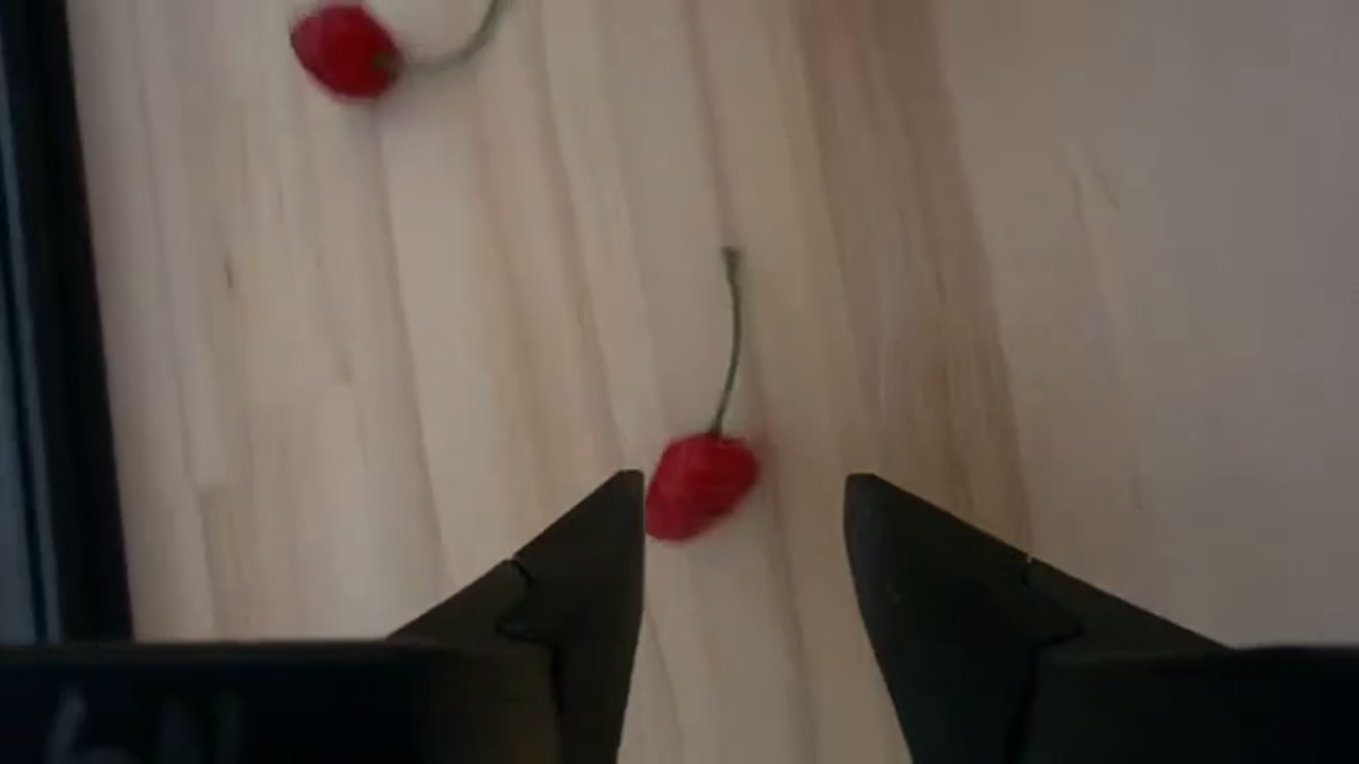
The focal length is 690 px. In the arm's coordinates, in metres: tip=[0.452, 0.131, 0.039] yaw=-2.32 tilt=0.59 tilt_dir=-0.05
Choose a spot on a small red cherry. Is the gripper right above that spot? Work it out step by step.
Small red cherry: at (697, 487)
Spot straight below the gripper: (811, 492)
Gap right in the picture ≈ -0.021 m
Gap up in the picture ≈ 0.001 m
Picture right, in the arm's axes = (cos(yaw), sin(yaw)) = (cos(-2.32), sin(-2.32)) = (-0.681, -0.732)
Picture up, in the arm's axes = (-sin(yaw), cos(yaw)) = (0.732, -0.681)
Move = gap right × picture right + gap up × picture up = -0.021 × (-0.681, -0.732) + 0.001 × (0.732, -0.681) = (0.015, 0.015) m
Target = tip + move = (0.452, 0.131) + (0.015, 0.015) = (0.467, 0.146) m
Distance to move = √(0.015² + 0.015²) = 0.021 m
Lined up (within 0.02 m)? 0.021 ≥ 0.02, so no
